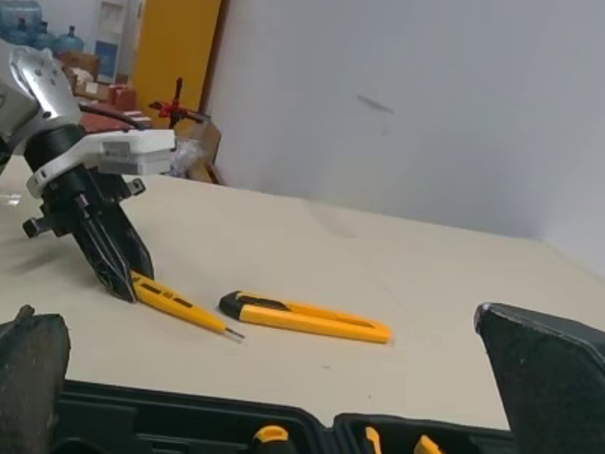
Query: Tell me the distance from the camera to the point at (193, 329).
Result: 41.6cm
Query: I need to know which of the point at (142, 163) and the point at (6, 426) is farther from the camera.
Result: The point at (142, 163)
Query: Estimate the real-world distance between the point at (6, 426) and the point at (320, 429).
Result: 25.5cm
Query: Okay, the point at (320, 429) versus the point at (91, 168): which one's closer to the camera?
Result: The point at (320, 429)
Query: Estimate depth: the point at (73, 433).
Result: 25.6cm
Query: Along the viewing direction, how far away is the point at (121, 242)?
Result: 43.4cm
